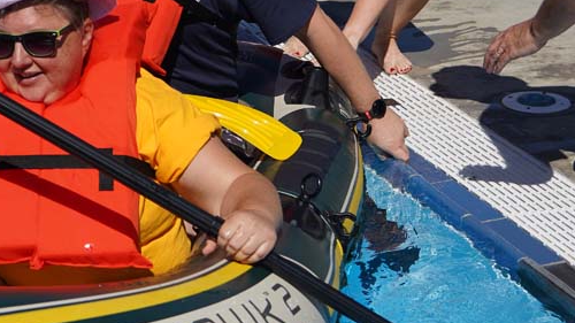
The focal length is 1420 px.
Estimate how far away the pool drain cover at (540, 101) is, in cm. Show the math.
Edges: (500, 102), (571, 102)
Physical size ≈ 26.6 cm
Apparent size = 571 - 500 = 71 px
Distance = focal length · physical size / apparent size = 1420 · 26.6 / 71 = 532.0 cm
